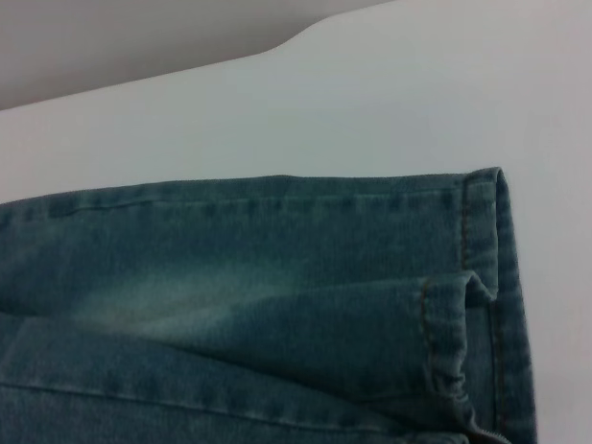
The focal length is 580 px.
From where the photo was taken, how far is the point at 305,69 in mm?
426

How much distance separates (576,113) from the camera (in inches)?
12.44

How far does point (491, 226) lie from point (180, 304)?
0.580 feet

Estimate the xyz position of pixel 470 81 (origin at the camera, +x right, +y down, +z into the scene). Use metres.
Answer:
(0.107, -0.087, 0.358)

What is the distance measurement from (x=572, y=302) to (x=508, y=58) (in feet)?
0.548

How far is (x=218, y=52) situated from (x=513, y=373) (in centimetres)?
35.5

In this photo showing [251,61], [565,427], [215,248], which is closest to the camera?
[565,427]

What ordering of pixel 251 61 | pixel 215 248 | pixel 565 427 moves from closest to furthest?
pixel 565 427
pixel 215 248
pixel 251 61

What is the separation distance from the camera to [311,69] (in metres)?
0.424

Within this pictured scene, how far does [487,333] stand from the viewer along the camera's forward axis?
0.855 feet

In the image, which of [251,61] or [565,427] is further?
[251,61]

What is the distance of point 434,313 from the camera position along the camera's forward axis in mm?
244

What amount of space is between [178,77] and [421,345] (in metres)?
0.328

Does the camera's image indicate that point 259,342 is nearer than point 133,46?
Yes

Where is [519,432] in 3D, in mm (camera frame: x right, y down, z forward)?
(90, 85, 234)

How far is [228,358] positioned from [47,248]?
0.615 feet

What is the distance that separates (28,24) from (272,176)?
0.876 feet

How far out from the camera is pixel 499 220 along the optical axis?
293mm

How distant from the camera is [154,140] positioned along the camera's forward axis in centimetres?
44.6

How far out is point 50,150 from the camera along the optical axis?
49.1 centimetres

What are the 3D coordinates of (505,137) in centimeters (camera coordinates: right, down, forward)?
(11.7, -4.7, 32.4)

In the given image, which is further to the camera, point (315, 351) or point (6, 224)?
point (6, 224)

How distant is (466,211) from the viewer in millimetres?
303
